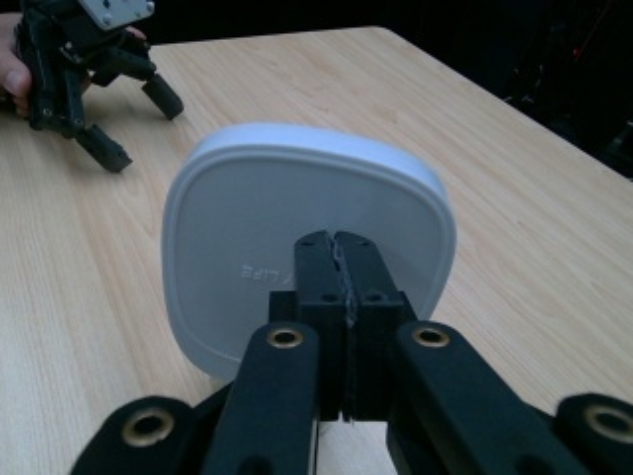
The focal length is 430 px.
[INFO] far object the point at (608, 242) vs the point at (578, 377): point at (608, 242)
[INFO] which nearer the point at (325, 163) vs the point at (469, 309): point at (325, 163)
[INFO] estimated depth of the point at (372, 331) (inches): 3.2
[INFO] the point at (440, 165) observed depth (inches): 17.1
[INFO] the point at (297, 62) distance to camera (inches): 21.5
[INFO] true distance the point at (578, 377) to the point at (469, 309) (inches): 3.1
